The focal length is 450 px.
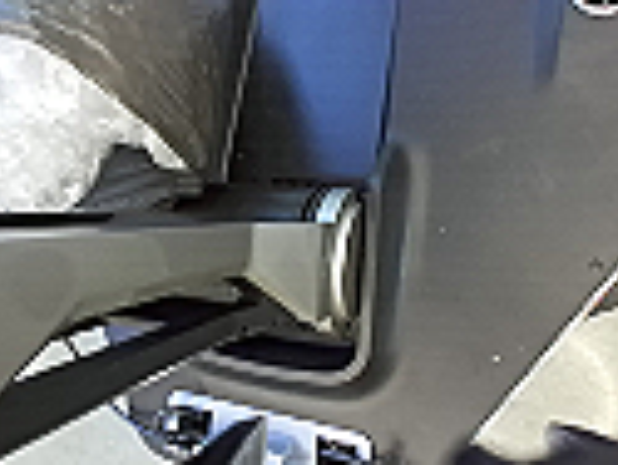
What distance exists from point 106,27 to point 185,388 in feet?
1.180

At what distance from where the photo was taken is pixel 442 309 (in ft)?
1.207

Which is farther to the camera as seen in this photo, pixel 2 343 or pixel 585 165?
pixel 585 165

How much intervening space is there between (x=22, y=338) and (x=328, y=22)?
409 millimetres

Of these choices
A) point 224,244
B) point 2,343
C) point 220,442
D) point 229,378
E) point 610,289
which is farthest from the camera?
point 229,378

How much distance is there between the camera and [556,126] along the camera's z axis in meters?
0.346

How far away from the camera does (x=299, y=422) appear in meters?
0.421

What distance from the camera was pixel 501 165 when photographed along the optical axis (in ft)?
1.168

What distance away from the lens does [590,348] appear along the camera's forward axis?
1.962ft

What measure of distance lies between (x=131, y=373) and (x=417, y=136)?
0.284 meters

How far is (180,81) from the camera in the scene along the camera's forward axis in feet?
1.234

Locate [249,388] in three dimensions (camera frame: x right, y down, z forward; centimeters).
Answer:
(-5.7, 15.3, 44.5)

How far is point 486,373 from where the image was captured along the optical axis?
35.3 cm

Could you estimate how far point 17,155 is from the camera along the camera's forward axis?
10.80 inches

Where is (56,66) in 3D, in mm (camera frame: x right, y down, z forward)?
(-138, -92, 258)

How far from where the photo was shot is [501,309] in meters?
0.354

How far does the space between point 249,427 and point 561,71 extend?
1.200ft

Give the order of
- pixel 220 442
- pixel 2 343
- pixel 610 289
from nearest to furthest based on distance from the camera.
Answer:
pixel 220 442
pixel 2 343
pixel 610 289

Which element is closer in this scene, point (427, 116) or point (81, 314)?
point (81, 314)

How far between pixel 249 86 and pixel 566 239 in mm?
346

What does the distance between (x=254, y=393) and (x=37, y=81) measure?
0.318 metres

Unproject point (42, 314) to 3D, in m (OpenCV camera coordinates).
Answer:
(-0.090, 0.028, 0.159)
